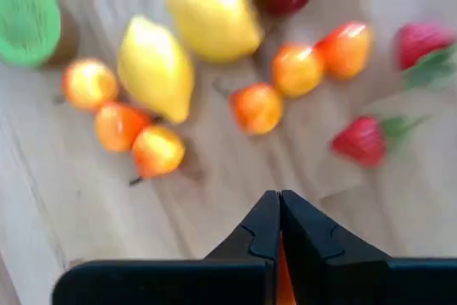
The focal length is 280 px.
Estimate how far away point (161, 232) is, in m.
0.20
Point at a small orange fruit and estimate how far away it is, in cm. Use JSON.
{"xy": [256, 101], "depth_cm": 16.4}
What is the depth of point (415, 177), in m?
0.19
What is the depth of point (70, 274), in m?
0.03
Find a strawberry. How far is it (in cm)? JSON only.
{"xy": [371, 136], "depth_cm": 16.4}
